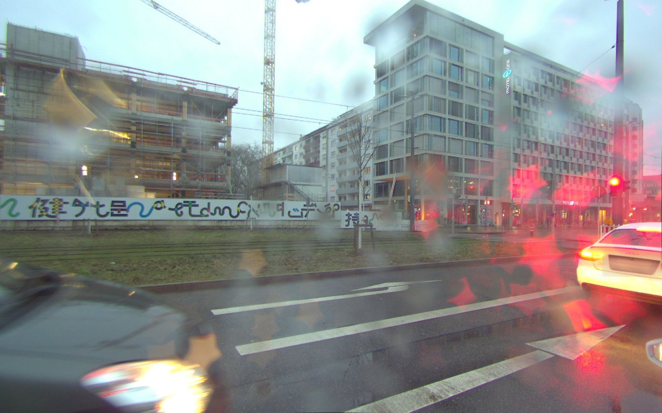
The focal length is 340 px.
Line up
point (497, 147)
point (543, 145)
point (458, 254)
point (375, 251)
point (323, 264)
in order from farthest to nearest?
point (543, 145) → point (497, 147) → point (375, 251) → point (458, 254) → point (323, 264)

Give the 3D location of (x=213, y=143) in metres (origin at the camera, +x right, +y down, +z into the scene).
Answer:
(-18.16, -9.50, 51.38)

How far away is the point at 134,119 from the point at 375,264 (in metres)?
42.6

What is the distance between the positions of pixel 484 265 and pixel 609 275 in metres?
4.15

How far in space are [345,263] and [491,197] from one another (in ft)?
205

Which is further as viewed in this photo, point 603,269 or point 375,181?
point 375,181

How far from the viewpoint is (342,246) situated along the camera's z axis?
46.2 ft

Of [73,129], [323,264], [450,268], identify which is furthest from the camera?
[73,129]

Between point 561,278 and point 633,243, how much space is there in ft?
3.63

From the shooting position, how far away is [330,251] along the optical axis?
11.9 metres

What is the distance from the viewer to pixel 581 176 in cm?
7683

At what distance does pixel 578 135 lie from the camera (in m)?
75.7

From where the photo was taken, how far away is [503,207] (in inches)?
2793

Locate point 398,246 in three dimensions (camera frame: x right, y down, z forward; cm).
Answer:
(263, 148, 1387)

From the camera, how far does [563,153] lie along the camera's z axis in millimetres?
72704

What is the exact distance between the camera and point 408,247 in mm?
13899

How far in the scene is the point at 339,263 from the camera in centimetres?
858

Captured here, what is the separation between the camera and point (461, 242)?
635 inches

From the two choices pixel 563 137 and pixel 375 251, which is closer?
pixel 375 251

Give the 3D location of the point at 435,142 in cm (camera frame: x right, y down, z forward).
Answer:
(1715, -1077, 5682)

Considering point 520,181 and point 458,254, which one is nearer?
point 458,254

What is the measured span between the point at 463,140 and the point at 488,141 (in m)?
6.95

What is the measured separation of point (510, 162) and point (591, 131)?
108 ft
